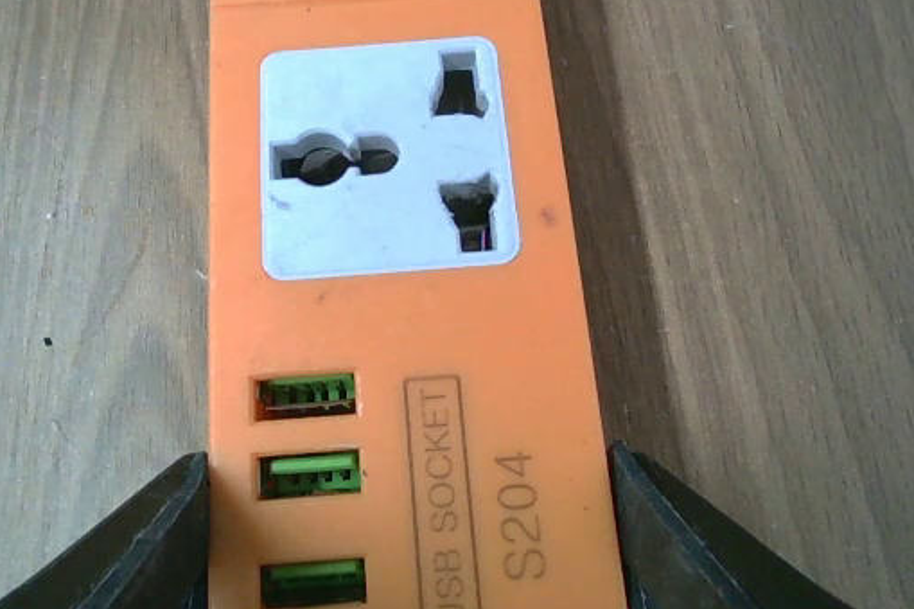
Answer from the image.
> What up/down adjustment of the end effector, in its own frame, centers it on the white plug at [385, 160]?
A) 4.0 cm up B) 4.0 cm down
A) 4.0 cm up
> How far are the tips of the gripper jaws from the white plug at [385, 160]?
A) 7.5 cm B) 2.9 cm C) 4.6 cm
C) 4.6 cm
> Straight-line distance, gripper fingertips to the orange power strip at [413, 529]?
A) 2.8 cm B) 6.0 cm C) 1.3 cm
C) 1.3 cm
